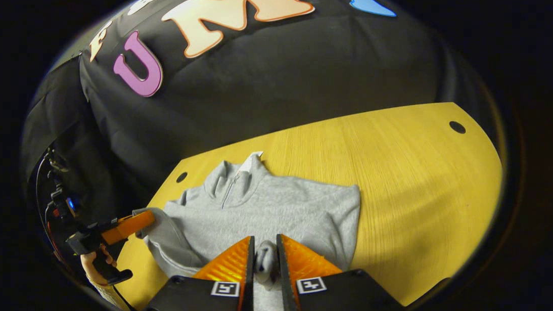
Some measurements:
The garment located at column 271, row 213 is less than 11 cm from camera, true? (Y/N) N.
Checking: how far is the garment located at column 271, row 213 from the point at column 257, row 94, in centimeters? 34.8 cm
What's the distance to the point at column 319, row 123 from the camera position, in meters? Roughly 0.443 m from the viewpoint.
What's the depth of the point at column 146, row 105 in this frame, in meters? Estimated at 0.462 m.
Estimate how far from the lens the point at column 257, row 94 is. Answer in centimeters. Approximately 42.0 cm.
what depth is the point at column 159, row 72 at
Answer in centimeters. Depth: 35.7 cm.
